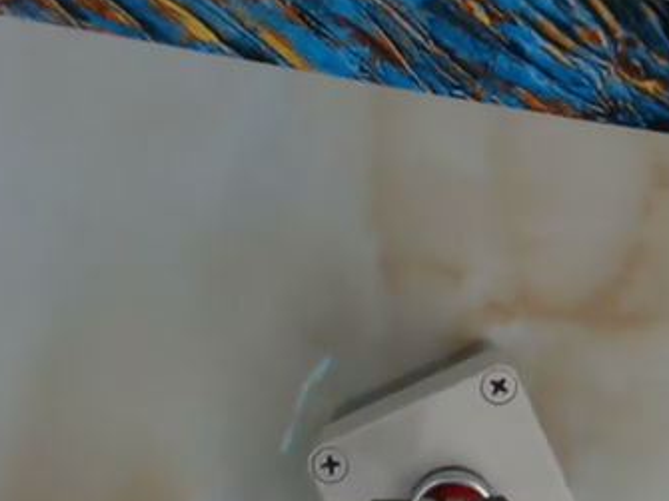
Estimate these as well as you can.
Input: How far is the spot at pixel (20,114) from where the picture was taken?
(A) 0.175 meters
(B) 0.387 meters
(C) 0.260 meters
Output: B
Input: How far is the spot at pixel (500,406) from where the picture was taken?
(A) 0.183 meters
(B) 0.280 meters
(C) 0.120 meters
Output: B
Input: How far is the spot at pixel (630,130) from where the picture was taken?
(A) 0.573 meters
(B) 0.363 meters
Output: B
